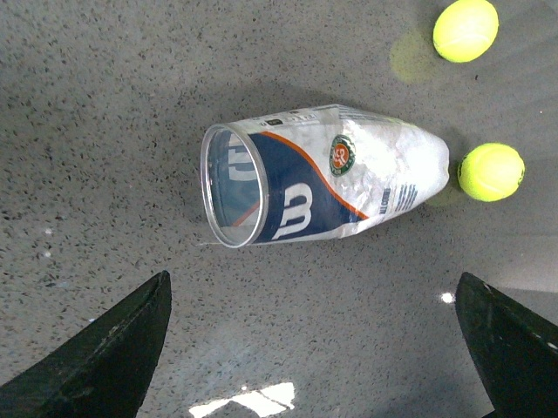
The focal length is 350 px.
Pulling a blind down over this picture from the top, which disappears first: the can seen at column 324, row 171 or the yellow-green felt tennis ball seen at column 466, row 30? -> the yellow-green felt tennis ball
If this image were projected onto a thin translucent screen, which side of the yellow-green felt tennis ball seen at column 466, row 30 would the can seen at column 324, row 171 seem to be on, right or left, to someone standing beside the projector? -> left
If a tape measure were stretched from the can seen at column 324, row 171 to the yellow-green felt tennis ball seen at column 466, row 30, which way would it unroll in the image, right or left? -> right
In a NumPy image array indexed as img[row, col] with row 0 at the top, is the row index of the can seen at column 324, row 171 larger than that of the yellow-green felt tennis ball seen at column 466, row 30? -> yes
